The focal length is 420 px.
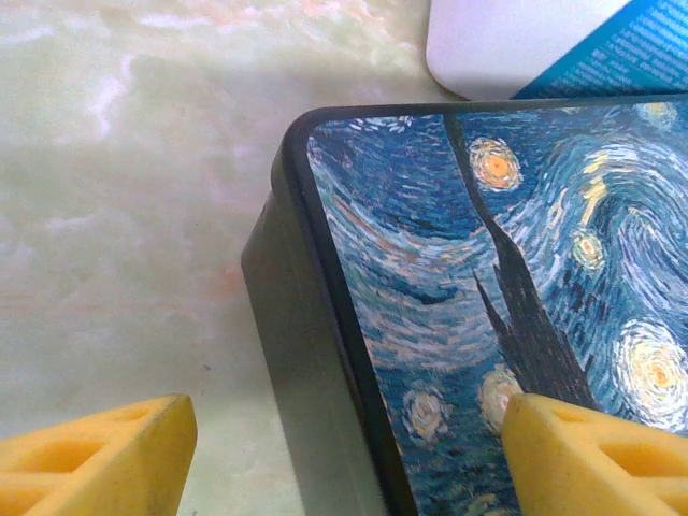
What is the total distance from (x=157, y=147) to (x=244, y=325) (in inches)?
3.17

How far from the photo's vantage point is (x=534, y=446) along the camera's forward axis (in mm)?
77

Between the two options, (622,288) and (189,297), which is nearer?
(622,288)

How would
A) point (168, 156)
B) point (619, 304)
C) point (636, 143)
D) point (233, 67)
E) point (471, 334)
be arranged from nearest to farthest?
1. point (471, 334)
2. point (619, 304)
3. point (636, 143)
4. point (168, 156)
5. point (233, 67)

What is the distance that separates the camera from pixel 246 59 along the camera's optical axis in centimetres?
19.9

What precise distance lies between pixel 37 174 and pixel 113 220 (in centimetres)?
3.0

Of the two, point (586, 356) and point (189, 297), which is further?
point (189, 297)

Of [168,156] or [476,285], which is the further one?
[168,156]

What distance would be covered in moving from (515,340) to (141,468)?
0.086 m

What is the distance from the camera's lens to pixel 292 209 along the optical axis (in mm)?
102

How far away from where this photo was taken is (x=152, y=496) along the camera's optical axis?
79mm

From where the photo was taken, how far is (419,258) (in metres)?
0.103

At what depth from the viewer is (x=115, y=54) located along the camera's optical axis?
0.576ft

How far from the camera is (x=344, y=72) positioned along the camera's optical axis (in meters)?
0.219

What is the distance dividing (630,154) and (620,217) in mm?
29

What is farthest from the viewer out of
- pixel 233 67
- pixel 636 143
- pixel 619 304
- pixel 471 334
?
pixel 233 67

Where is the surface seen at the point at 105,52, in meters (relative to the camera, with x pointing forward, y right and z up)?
(0.174, -0.099, 0.086)

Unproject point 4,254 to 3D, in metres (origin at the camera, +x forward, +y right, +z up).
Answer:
(0.142, -0.115, 0.001)

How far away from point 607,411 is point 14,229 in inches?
7.56

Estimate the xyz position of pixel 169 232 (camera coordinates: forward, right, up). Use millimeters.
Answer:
(164, -68, 10)

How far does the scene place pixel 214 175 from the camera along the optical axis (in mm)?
177

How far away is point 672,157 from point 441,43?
4.96 inches

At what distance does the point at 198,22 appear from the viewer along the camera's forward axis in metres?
0.195
